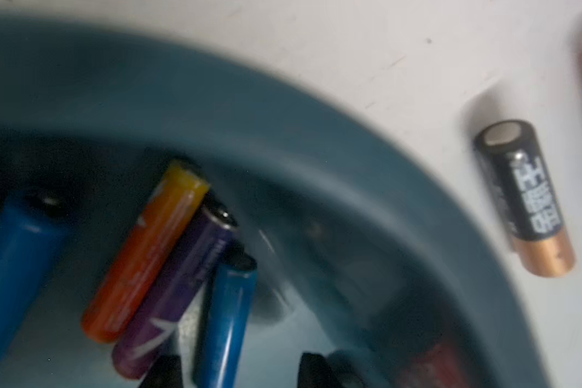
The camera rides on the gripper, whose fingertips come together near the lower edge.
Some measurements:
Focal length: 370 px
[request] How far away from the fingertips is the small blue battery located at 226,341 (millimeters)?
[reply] About 9 mm.
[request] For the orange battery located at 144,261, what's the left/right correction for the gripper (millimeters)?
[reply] From here, 23 mm to the left.
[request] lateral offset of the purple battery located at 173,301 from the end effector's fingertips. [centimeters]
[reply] Maybe 1.7 cm to the left.
